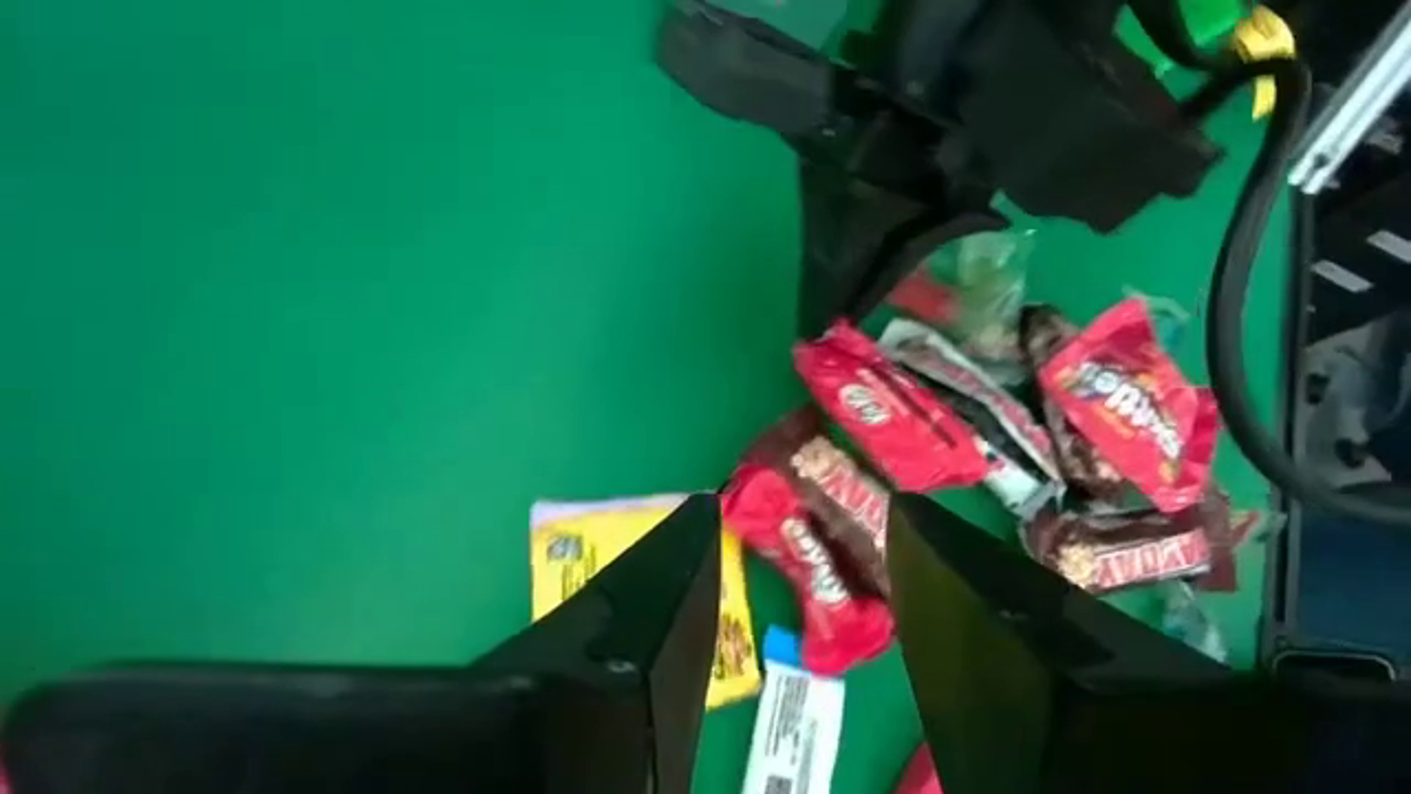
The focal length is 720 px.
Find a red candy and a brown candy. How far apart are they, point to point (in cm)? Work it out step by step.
Red candy: pixel (766, 517), depth ≈ 25.7 cm
Brown candy: pixel (845, 495), depth ≈ 26.0 cm
Gap across the image ≈ 3.0 cm
Depth gap = 26.0 - 25.7 = 0.3 cm
Total distance = sqrt(gap across the image^2 + depth gap^2) = sqrt(3.0^2 + 0.3^2) = 3.0 cm
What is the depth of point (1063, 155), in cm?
18.5
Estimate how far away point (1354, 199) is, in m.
0.516
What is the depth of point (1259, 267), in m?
0.391
